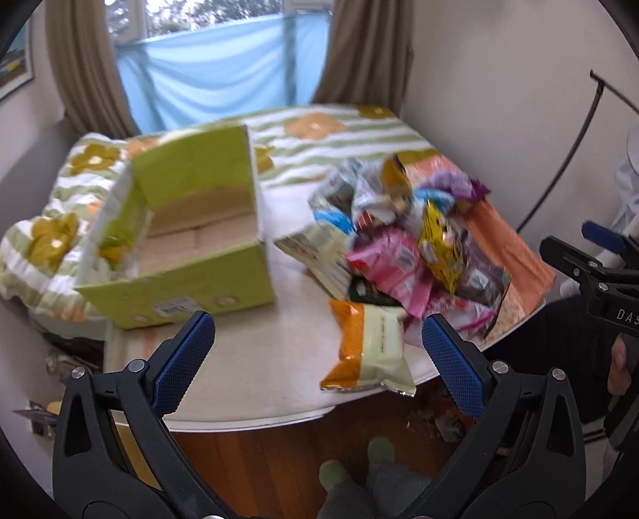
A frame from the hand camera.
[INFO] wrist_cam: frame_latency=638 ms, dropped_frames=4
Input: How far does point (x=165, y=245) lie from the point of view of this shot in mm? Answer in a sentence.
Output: The depth of point (x=165, y=245) is 381 millimetres.
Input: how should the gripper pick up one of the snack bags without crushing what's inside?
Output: Gently, by a sealed edge
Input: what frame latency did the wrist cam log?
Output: 638 ms
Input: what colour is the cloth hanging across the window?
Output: Light blue
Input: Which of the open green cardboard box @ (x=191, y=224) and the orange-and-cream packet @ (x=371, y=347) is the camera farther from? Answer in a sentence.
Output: Looking at the open green cardboard box @ (x=191, y=224) and the orange-and-cream packet @ (x=371, y=347), the one further back is the open green cardboard box.
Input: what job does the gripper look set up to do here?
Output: It looks set to pack the pile of snack packets into the open box.
